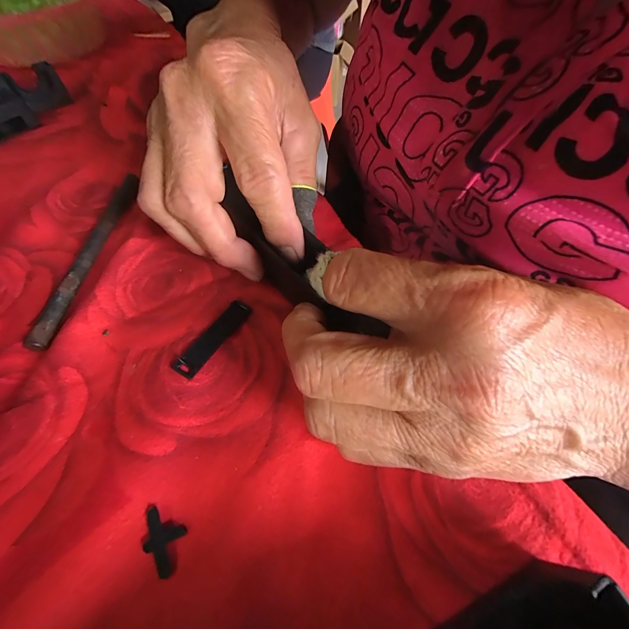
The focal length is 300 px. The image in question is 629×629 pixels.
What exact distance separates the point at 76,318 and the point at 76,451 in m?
0.066

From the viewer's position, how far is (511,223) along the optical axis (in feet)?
0.377

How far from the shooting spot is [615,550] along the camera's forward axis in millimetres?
100

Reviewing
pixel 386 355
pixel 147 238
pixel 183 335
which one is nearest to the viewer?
pixel 386 355

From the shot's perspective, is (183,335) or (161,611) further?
(183,335)

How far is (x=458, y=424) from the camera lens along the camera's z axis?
0.084 m

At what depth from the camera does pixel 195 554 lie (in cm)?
10.4

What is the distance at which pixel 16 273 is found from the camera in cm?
17.6

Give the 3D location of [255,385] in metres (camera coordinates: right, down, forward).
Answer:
(-0.027, 0.033, 0.138)

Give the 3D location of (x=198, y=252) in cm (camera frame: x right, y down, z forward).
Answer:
(-5.9, -3.1, 15.2)

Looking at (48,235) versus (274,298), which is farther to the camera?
(48,235)

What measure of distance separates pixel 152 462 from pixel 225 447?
27 mm

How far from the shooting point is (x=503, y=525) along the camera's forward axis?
105mm

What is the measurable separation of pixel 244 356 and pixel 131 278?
3.37 inches

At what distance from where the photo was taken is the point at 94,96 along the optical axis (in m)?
0.311

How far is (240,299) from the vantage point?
161 millimetres

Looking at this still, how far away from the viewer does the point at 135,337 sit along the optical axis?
0.150 m

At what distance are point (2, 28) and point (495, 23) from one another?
1.660ft

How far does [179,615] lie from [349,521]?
61mm

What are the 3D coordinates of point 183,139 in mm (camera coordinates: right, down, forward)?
(-55, -74, 126)

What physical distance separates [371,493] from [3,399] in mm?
164

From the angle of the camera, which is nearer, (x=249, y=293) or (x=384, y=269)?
(x=384, y=269)

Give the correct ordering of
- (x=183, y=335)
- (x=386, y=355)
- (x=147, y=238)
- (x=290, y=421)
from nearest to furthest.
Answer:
(x=386, y=355) → (x=290, y=421) → (x=183, y=335) → (x=147, y=238)
